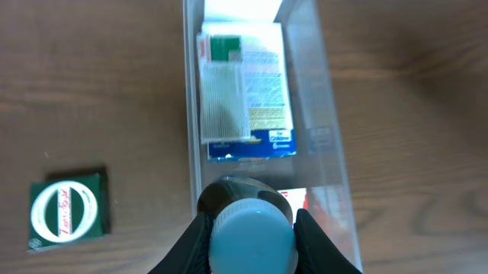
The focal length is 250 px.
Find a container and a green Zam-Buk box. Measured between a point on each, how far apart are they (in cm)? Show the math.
Container: pixel (307, 174), depth: about 31.4 cm
Green Zam-Buk box: pixel (70, 219), depth: about 23.7 cm
Difference in the image plane: about 25.0 cm
Depth difference = 31.4 - 23.7 = 7.7 cm
Straight-line distance = sqrt(difference in the image plane^2 + depth difference^2) = sqrt(25.0^2 + 7.7^2) = 26.2 cm
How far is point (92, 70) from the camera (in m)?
0.295
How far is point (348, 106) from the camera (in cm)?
34.8
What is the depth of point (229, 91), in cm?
25.7
